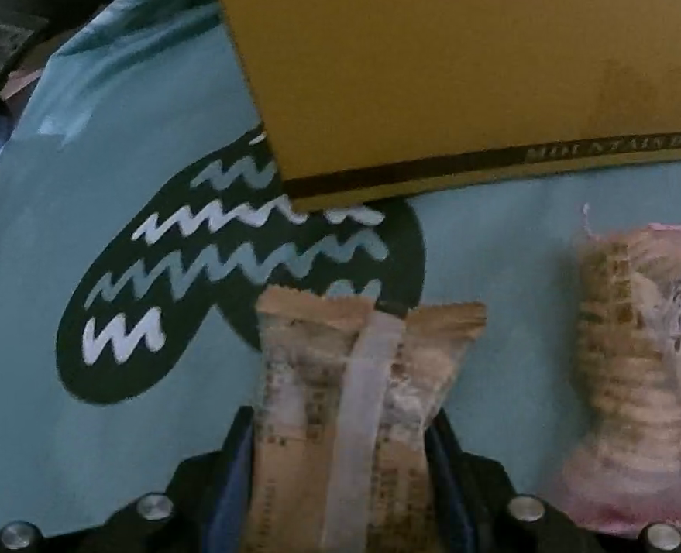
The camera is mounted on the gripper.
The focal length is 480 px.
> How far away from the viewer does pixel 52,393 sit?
0.155 m.
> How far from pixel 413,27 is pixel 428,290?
0.082 m.
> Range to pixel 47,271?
0.194 m.
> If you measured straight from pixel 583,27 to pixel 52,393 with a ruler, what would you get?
0.224 m.
